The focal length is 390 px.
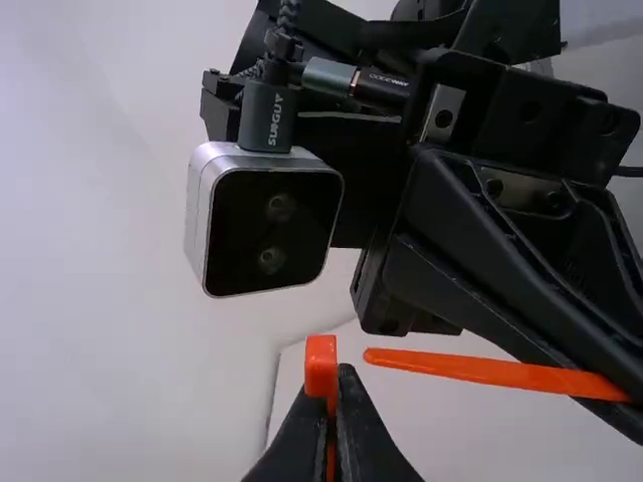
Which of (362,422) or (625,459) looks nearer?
(362,422)

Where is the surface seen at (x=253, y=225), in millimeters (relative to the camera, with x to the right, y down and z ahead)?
(-21, -5, 110)

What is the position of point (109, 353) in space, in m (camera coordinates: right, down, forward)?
(-0.296, 0.146, 0.521)

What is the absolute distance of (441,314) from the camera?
4.36 inches

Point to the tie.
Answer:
(322, 363)

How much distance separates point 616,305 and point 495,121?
6.3cm

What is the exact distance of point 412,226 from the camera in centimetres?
12.0

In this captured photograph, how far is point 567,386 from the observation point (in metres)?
0.075

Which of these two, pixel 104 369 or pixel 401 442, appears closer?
pixel 104 369

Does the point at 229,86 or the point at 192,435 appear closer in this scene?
the point at 229,86

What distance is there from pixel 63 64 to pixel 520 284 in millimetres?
873

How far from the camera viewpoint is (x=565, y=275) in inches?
4.67

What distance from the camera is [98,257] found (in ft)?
1.902

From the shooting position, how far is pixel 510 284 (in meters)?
0.091

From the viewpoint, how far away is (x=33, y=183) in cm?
52.5

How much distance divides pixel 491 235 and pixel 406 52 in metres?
0.140

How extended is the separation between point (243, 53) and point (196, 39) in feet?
2.299

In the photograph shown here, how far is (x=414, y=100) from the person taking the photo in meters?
0.125
